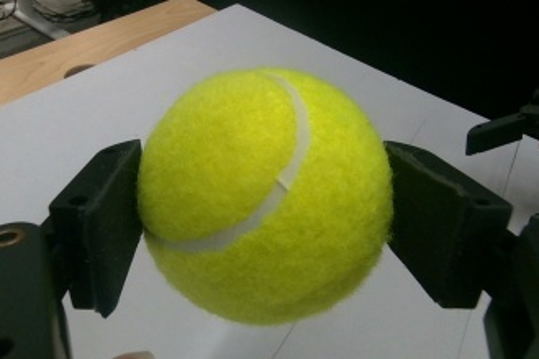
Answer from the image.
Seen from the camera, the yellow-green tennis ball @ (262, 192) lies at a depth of 3.1 inches.
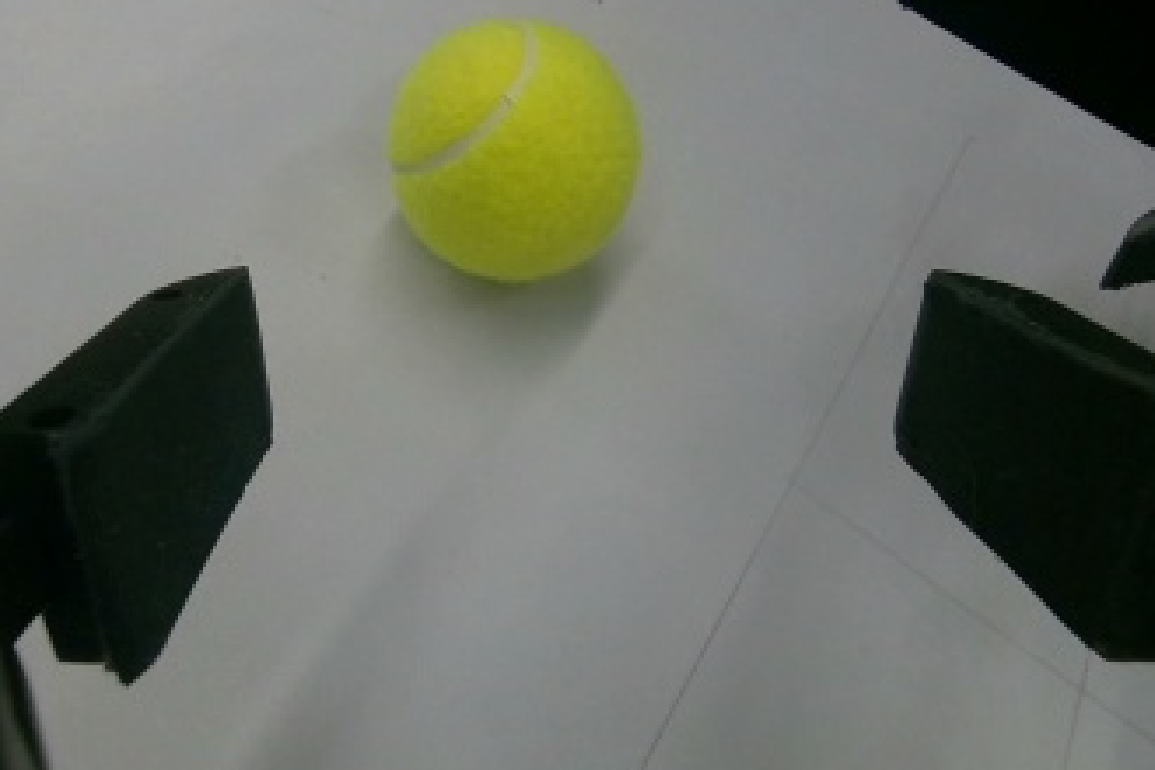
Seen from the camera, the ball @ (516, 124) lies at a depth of 6.8 inches.
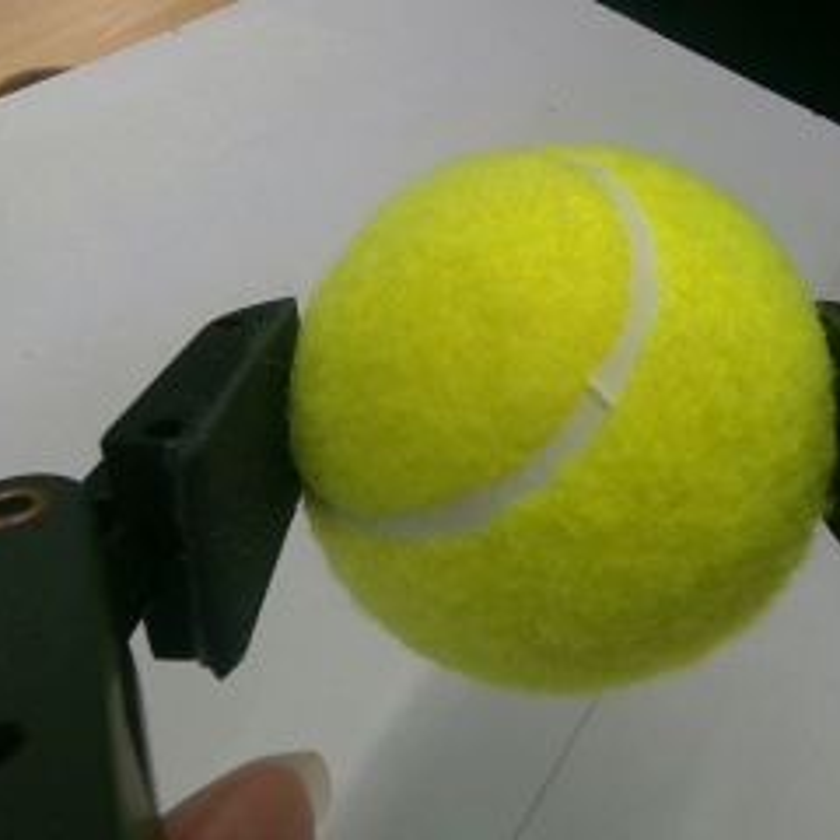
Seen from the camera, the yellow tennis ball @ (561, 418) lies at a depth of 3.1 inches.
